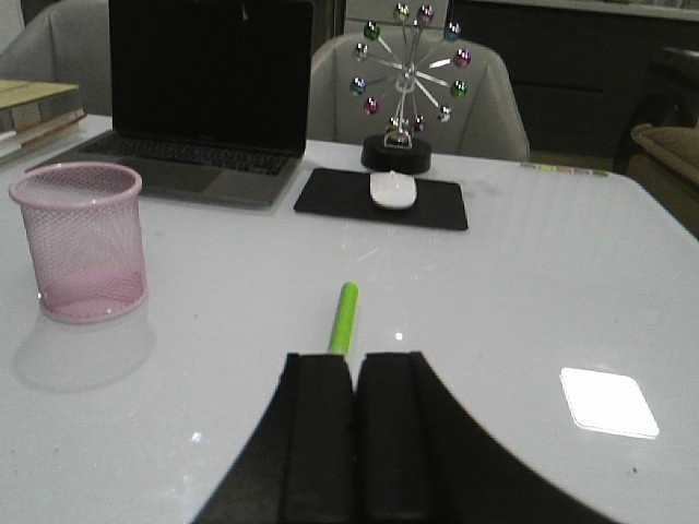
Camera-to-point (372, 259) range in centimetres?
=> 54.9 cm.
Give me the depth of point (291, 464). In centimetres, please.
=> 8.4 cm.
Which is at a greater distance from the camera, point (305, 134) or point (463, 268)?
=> Point (305, 134).
